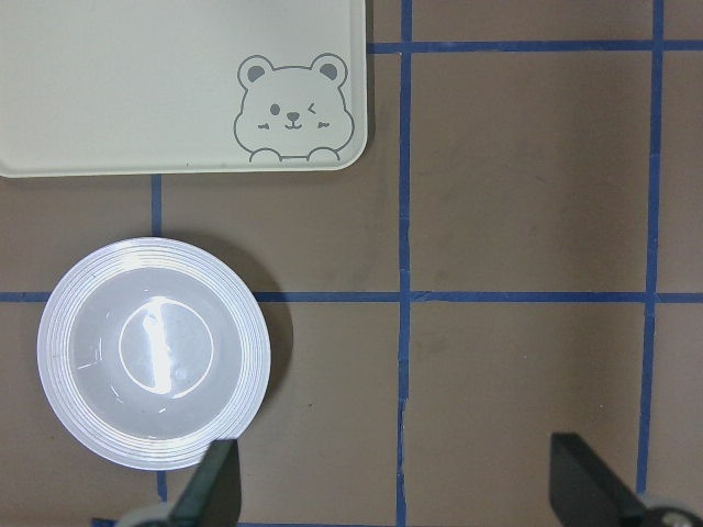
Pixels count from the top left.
closest between the point at column 617, row 485 and the point at column 73, row 17: the point at column 617, row 485
range to the point at column 230, row 57: 0.488 metres
depth to the point at column 145, row 195: 0.503 metres
real distance the point at column 73, row 17 to the point at column 174, row 46: 0.103 metres
distance from the point at column 3, row 338 to the point at column 98, row 177: 0.194 metres
the point at column 174, row 46 observed depth: 0.489 metres
